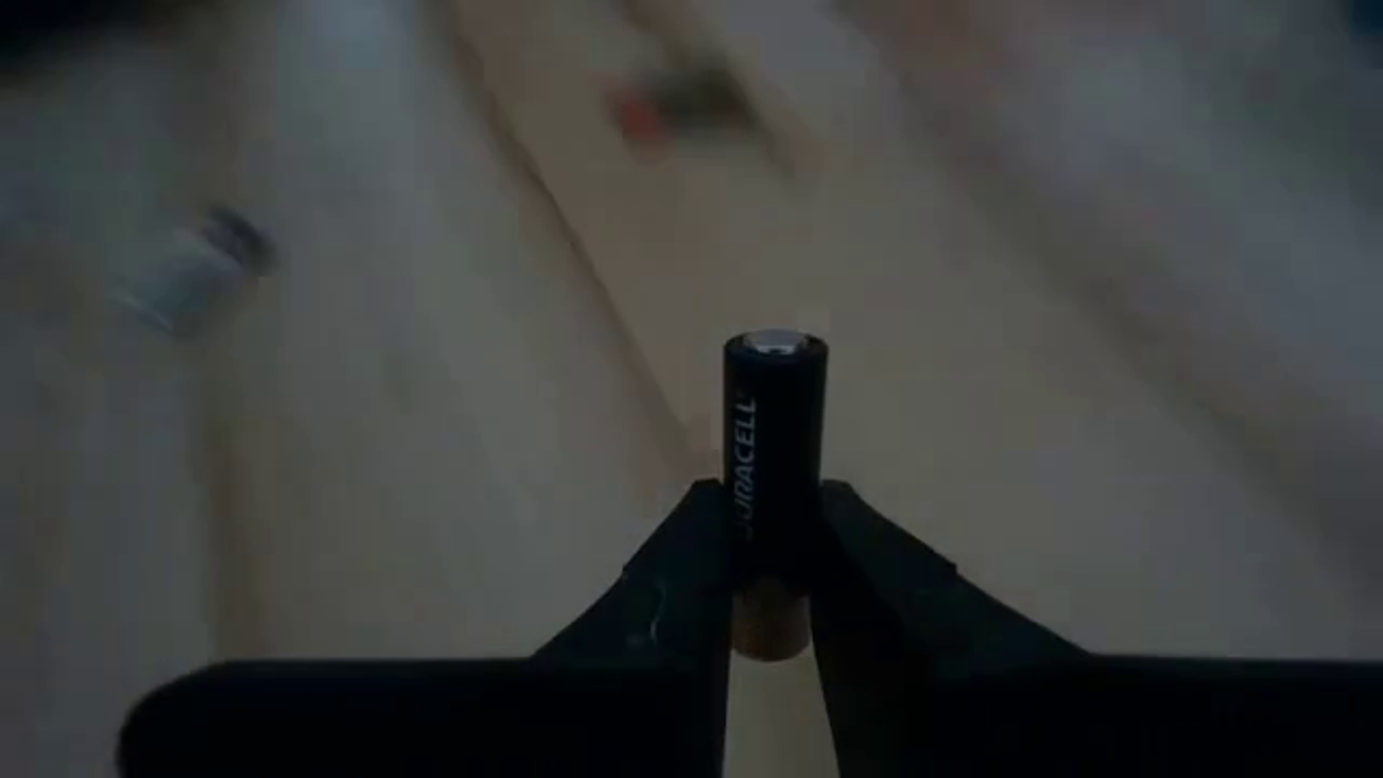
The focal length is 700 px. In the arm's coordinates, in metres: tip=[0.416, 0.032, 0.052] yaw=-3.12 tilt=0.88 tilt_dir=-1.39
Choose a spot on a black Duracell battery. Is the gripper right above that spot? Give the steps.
Black Duracell battery: pixel (772, 467)
Spot straight below the gripper: (766, 510)
Gap right in the image ≈ 0.003 m
Gap up in the image ≈ -0.001 m
Image right, in the arm's axes = (cos(yaw), sin(yaw)) = (cos(-3.12), sin(-3.12)) = (-1.000, -0.022)
Image up, in the arm's axes = (-sin(yaw), cos(yaw)) = (0.022, -1.000)
Move = gap right × image right + gap up × image up = 0.003 × (-1.000, -0.022) + (-0.001) × (0.022, -1.000) = (-0.003, 0.001) m
Target = tip + move = (0.416, 0.032) + (-0.003, 0.001) = (0.413, 0.033) m
Length of the move = √((-0.003)² + 0.001²) = 0.003 m
Lined up (within 0.02 m)? 0.003 < 0.02, so yes
